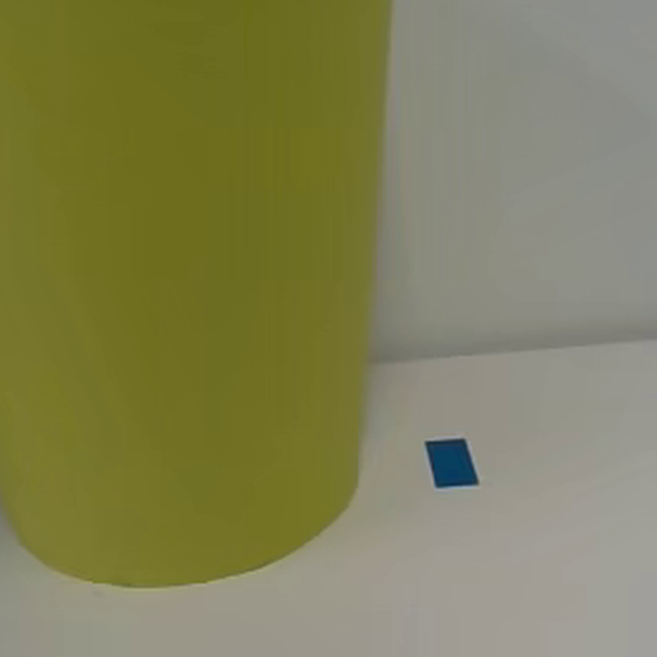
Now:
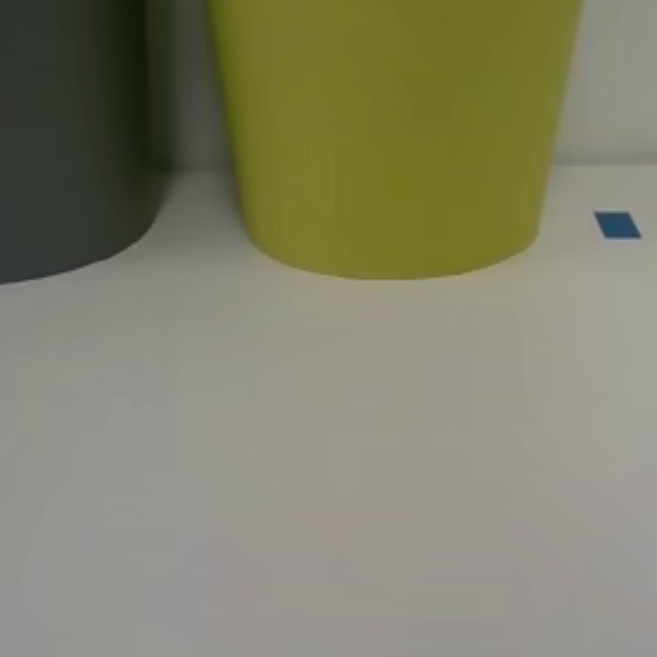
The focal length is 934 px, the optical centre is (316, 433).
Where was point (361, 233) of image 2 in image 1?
[127, 538]
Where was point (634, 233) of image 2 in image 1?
[470, 477]
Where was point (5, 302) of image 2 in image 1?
out of view
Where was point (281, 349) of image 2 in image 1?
out of view
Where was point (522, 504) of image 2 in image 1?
out of view
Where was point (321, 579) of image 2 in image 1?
out of view
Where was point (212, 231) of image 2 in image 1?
out of view
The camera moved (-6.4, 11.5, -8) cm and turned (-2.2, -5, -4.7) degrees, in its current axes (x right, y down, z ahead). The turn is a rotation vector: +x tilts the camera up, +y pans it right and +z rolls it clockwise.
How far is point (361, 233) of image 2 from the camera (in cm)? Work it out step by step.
Same point in image 1: (127, 538)
Lens distortion: small
With the camera's turn undone = (127, 538) rotated by (2.2, 5, 4.7) degrees = (205, 488)
Shift in y = 488 − 233 = 255 px
Pixels from centre = 488 − 433 = 55 px
Depth = (focal length × move down − pixels from centre × move ahead) / shift = (934 × 11.5 − 55 × (-8)) / 255 = (10741 − (-440)) / 255 = 11181 / 255 = 43.8 cm
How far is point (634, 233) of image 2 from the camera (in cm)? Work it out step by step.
Same point in image 1: (470, 477)
Lens distortion: small
With the camera's turn undone = (470, 477) rotated by (2.2, 5, 4.7) degrees = (552, 458)
Shift in y = 458 − 233 = 225 px
Pixels from centre = 458 − 433 = 25 px
Depth = (focal length × move down − pixels from centre × move ahead) / shift = (934 × 11.5 − 25 × (-8)) / 225 = (10741 − (-200)) / 225 = 10941 / 225 = 48.6 cm
